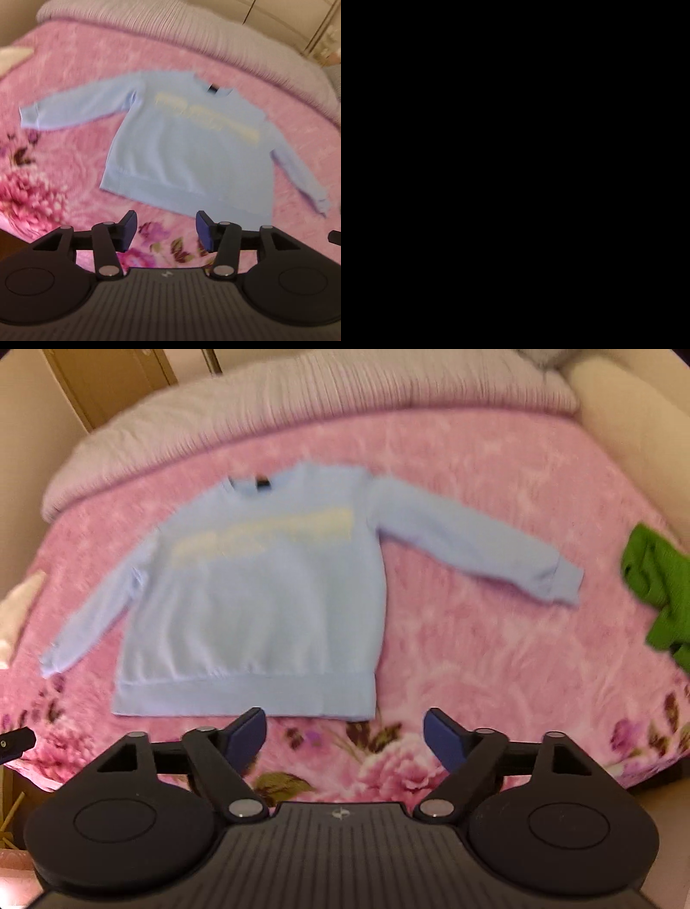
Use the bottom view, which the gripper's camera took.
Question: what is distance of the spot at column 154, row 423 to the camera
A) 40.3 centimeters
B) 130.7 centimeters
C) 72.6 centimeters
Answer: C

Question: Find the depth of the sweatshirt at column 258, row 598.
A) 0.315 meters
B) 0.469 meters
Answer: B

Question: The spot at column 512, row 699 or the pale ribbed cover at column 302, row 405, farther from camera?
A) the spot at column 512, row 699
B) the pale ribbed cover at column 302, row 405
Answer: B

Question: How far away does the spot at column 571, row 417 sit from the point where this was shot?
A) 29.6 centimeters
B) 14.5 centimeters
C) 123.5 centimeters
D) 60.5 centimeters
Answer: D

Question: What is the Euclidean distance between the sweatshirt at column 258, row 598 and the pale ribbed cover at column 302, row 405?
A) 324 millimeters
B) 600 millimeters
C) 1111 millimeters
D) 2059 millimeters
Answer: B

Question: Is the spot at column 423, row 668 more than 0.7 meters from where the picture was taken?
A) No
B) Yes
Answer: A

